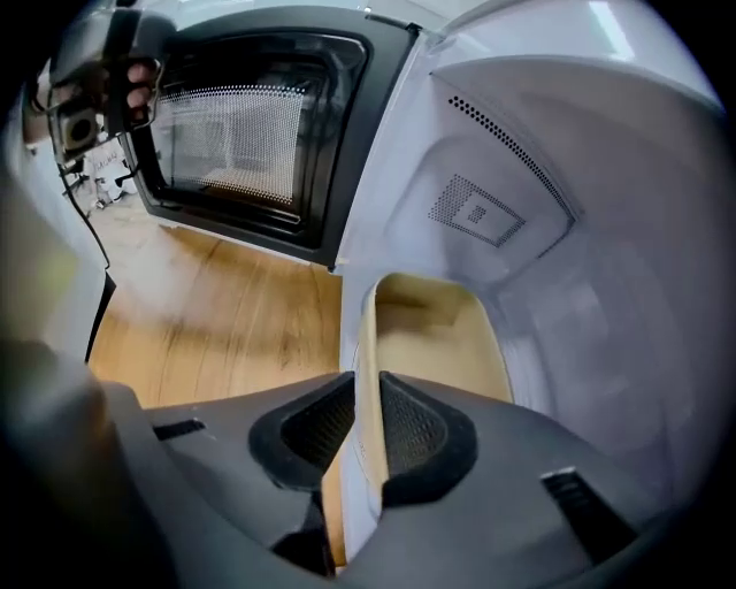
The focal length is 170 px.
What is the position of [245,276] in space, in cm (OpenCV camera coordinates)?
(-15.4, -1.9, 18.9)

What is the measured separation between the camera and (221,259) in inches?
7.36

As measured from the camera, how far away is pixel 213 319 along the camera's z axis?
6.03 inches

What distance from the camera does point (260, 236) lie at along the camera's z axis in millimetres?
175

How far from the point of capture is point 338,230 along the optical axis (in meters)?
0.168

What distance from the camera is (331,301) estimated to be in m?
0.212

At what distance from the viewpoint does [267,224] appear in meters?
0.171

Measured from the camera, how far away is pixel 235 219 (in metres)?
0.163

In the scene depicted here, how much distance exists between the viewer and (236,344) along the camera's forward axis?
0.154 metres

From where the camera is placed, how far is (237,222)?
0.540ft

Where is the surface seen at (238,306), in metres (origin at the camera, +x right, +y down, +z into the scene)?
(-0.149, 0.017, 0.170)
